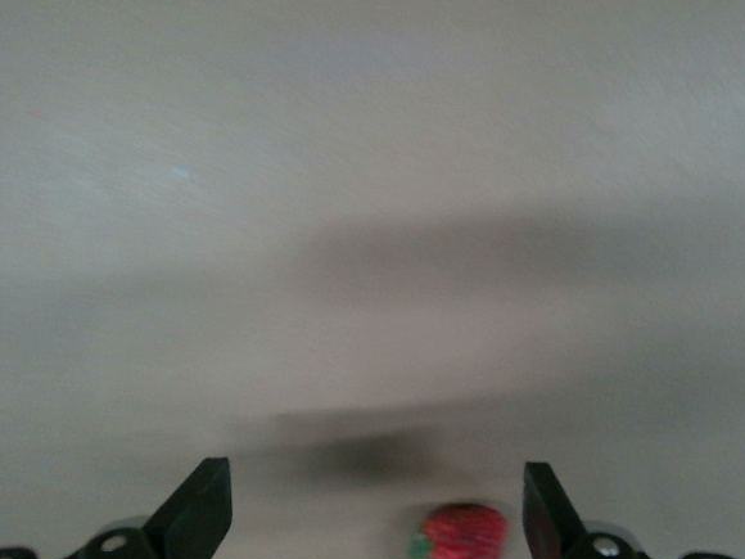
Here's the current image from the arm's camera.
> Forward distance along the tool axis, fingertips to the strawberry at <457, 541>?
1.7 cm
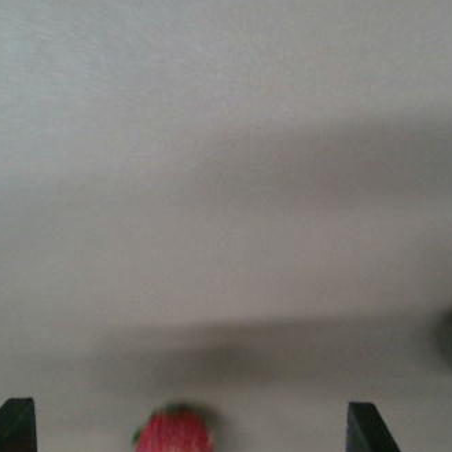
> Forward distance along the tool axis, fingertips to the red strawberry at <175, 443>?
4.3 cm
